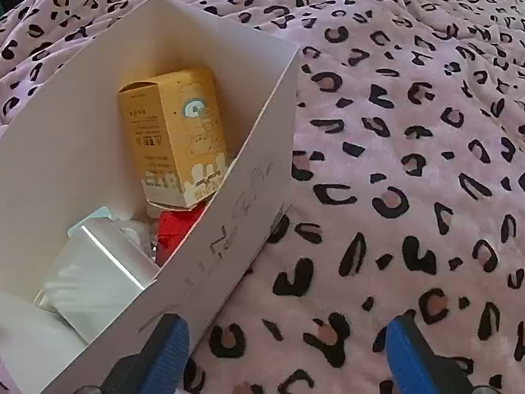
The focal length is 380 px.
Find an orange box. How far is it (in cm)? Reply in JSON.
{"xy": [170, 115], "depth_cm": 20.8}
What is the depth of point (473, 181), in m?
0.378
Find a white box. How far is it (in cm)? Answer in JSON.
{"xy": [60, 163], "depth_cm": 20.1}
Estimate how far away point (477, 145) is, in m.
0.402
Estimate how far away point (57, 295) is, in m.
0.196
